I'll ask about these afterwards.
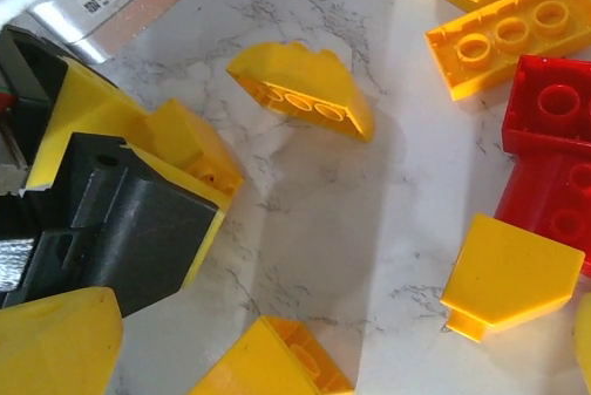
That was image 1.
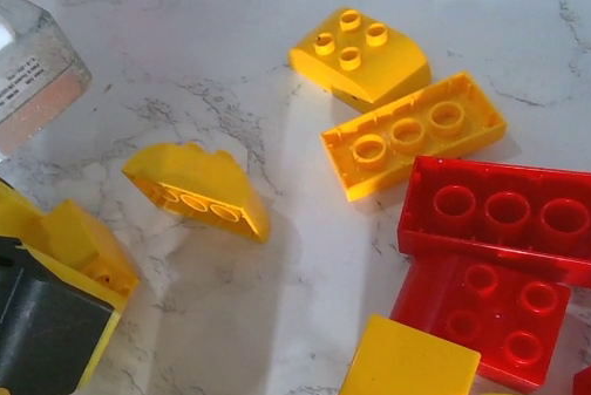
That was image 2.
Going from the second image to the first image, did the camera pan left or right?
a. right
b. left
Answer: b.
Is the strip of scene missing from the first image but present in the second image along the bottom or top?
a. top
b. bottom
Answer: a.
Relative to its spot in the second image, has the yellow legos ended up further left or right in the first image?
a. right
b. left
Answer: a.
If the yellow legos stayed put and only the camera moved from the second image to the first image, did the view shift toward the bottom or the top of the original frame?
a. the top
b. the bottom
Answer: b.
